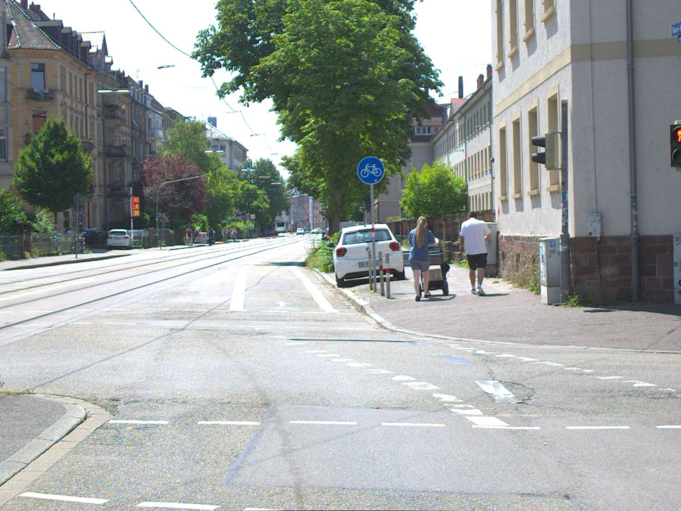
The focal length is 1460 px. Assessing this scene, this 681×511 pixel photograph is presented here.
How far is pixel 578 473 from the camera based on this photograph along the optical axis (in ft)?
30.4

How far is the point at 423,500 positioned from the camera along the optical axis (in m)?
8.32

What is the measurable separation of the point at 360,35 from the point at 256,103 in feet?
49.1

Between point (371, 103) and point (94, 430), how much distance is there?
4061 centimetres

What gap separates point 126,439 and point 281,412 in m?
1.64

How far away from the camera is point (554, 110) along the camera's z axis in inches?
1052

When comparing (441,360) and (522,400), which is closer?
(522,400)

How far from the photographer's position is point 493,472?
9190mm

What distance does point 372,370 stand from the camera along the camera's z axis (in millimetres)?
15175

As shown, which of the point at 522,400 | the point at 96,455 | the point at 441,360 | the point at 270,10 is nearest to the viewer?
the point at 96,455

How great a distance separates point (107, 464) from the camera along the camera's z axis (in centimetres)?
946

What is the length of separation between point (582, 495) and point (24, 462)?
3535 mm

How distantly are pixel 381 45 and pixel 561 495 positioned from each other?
146 feet

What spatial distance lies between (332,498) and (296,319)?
1586cm

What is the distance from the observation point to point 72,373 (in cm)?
1483

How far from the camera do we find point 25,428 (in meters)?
10.6

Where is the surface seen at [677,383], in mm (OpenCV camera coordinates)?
(3212, 1211, 13928)

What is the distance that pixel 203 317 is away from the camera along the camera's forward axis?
2413cm

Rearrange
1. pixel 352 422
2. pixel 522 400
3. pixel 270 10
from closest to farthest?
pixel 352 422
pixel 522 400
pixel 270 10

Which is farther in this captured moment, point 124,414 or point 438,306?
point 438,306

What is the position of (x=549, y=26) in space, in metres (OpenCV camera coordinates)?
(3.87, -4.21, 27.03)

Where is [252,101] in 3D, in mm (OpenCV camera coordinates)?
(-3972, -6916, 65982)

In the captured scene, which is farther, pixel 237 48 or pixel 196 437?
pixel 237 48
